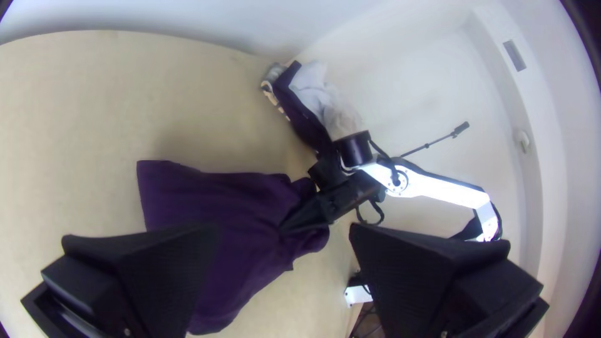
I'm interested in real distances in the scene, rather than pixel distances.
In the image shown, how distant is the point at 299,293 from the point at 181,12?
28.63 inches

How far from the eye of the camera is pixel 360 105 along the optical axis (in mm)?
1646

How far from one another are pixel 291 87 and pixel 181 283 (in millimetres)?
466

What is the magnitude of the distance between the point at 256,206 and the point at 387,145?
1.671 m

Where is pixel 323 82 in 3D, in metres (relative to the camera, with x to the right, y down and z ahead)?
(0.101, -0.239, 0.526)

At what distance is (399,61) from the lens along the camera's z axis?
138.5 cm

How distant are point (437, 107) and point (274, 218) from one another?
1.758 m

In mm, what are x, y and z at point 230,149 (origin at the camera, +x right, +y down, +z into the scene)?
(-91, -39, 347)

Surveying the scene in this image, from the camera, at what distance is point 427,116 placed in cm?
143.8

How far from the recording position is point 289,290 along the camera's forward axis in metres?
0.328

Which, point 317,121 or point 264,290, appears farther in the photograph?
point 317,121

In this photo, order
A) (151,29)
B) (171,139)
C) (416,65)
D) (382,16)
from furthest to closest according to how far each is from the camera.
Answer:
(416,65) → (382,16) → (151,29) → (171,139)

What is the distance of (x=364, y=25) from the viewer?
0.846 metres

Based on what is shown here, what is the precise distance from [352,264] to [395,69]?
1.572 m

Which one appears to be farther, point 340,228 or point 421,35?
point 421,35

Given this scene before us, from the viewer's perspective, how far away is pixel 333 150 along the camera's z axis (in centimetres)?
39.0

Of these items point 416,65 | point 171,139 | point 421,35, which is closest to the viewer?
point 171,139

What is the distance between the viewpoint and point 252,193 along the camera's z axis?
298 mm

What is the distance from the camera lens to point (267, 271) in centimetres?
27.4

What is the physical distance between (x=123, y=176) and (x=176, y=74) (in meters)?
0.204

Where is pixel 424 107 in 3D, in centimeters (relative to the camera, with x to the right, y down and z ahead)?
(113.3, -53.5, 143.1)

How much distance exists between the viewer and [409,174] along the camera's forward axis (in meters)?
0.343

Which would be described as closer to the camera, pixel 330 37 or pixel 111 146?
pixel 111 146
